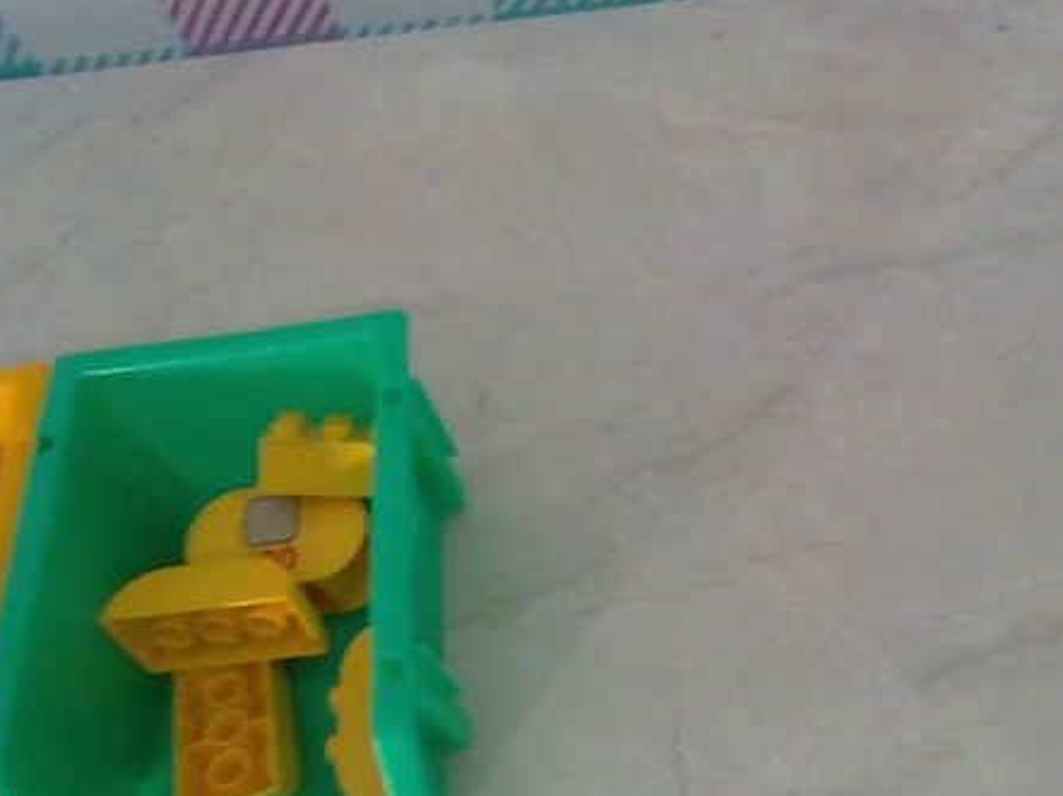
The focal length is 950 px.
Q: In image coordinates, must the yellow lego near <220, 614> move up or down to reach the green container near <150, 429>?
A) down B) up
A: B
Q: Moving the yellow lego near <220, 614> toward the yellow-orange lego near <304, 460>: up or down, as seen in the picture?
A) down B) up
A: B
Q: Picture the camera frozen in place: which way must the yellow-orange lego near <304, 460> move to reach the horizontal centre of the image?
A) right B) left
A: A
